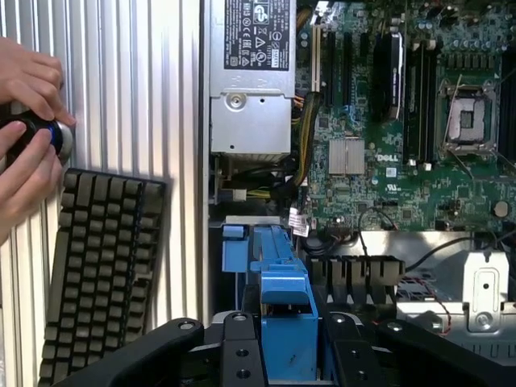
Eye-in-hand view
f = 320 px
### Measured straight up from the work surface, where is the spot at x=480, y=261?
About 94 mm

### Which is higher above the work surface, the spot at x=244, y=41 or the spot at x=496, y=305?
The spot at x=244, y=41

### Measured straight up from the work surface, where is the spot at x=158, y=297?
About 0 mm

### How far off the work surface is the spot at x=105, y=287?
About 35 mm

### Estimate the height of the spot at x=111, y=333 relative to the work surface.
About 31 mm

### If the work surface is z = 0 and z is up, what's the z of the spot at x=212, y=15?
About 170 mm

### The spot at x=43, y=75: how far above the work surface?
About 44 mm

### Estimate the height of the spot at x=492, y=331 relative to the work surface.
About 91 mm

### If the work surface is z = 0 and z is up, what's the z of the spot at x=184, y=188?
About 0 mm

